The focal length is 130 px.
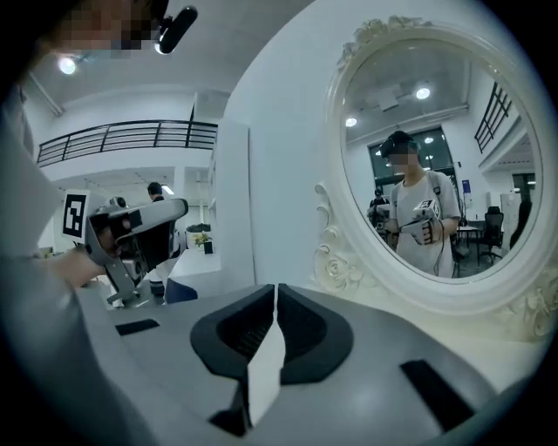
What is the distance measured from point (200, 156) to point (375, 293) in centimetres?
370.8

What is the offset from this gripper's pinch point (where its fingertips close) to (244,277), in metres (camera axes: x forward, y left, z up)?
(0.822, 0.257, -0.385)

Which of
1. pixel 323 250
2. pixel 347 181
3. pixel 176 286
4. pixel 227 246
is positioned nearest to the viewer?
pixel 347 181

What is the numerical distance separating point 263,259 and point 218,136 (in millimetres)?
998

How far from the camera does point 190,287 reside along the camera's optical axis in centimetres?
73.0

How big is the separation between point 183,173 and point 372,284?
3.476m

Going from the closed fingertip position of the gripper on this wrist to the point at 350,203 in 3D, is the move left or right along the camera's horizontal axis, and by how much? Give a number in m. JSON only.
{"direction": "right", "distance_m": 0.180}

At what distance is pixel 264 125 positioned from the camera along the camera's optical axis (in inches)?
29.60

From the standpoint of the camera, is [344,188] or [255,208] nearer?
[344,188]

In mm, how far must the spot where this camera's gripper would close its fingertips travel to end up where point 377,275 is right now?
256

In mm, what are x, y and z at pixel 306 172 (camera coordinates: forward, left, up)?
(461, -98, 173)

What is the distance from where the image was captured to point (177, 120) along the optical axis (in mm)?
2474

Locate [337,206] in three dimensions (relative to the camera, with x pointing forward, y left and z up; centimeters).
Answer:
(31.6, -14.7, 3.2)

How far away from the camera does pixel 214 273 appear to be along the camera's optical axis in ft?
2.714

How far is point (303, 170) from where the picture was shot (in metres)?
0.470

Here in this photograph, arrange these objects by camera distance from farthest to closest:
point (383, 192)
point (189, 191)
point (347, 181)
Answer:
1. point (189, 191)
2. point (347, 181)
3. point (383, 192)

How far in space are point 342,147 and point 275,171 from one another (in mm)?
385

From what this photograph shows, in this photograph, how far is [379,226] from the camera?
266 millimetres

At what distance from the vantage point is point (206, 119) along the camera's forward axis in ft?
10.198

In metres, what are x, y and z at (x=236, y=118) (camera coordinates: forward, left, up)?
(1.463, 0.573, 1.357)

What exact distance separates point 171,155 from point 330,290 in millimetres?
3736

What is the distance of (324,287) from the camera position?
0.359 m

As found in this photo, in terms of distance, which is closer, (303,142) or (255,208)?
(303,142)

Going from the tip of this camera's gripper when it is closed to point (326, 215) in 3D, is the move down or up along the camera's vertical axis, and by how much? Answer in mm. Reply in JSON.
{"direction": "up", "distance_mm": 63}

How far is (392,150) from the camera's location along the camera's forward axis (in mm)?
231

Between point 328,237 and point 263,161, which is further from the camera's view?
point 263,161

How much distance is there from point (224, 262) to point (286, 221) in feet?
1.926
